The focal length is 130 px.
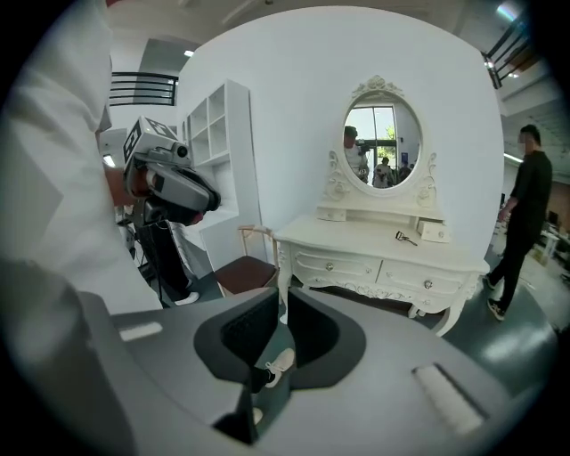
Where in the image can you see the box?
(433, 231)

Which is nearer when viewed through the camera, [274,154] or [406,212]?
[406,212]

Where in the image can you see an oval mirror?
(383, 147)

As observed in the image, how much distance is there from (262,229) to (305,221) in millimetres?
346

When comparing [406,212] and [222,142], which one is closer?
[406,212]

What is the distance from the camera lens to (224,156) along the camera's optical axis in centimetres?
100.3

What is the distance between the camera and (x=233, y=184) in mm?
1007

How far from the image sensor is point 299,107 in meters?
0.774

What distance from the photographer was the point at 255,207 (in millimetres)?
1239

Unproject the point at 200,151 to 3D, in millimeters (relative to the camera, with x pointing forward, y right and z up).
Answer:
(1247, -950, 828)

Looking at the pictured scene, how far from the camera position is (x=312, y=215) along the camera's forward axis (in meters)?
0.919

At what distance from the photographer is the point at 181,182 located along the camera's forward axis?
127 millimetres

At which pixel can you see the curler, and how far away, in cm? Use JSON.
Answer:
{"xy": [403, 238], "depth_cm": 49.3}

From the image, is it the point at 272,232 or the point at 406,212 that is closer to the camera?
the point at 406,212

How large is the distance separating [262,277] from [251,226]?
39.5 centimetres

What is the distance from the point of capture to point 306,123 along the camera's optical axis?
31.52 inches

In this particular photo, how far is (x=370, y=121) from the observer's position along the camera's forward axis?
606 mm

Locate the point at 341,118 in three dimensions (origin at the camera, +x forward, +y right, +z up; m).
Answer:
(0.664, 0.343, 0.659)

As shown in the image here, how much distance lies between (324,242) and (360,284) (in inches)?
9.94

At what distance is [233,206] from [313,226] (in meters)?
0.813
